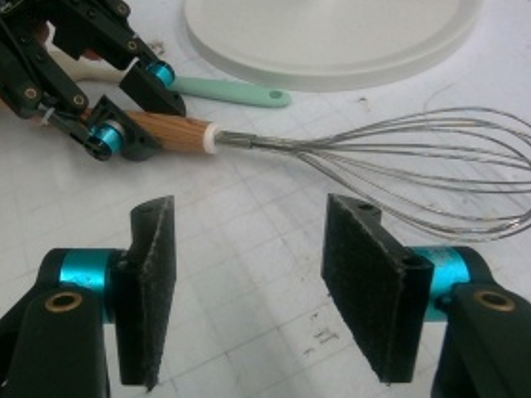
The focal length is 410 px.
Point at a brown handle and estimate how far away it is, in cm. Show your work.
Pixel: (184, 133)
Opposite edges: (169, 148), (173, 116)
Span in the image = sqrt((173 - 169)^2 + (148 - 116)^2) = 32 px
Real span ≈ 1.8 cm
Distance = focal length * real span / span in the image = 410 * 1.8 / 32 = 23.1 cm
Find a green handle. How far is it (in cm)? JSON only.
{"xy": [230, 91], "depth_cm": 25.7}
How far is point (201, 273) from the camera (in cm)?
19.1
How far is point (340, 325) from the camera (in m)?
0.168
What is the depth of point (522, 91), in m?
0.229
